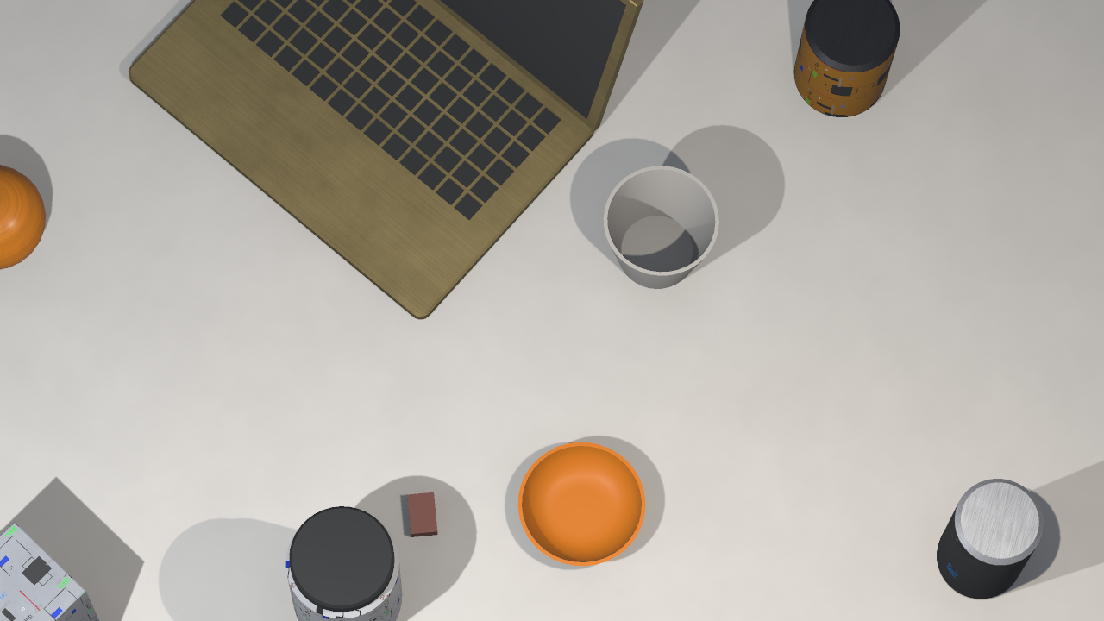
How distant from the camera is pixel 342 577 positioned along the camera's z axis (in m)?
2.724

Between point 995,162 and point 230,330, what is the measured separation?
621 mm

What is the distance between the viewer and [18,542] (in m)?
2.670

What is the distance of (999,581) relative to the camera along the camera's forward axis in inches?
110.67

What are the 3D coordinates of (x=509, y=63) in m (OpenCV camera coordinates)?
(-0.034, -0.197, 2.978)

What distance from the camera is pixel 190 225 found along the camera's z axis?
2.945 meters

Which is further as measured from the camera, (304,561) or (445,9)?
(445,9)

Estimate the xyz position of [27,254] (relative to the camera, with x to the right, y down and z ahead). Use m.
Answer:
(-0.407, -0.043, 2.898)

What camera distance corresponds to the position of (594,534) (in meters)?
2.874

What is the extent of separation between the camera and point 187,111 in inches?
116.55

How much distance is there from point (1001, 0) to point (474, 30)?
1.400 feet

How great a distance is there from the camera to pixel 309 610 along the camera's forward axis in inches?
108.06

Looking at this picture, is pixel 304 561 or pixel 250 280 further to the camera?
pixel 250 280

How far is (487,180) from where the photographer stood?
294.7cm

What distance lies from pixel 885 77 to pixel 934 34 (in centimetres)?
9.1

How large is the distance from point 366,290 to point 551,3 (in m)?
0.270
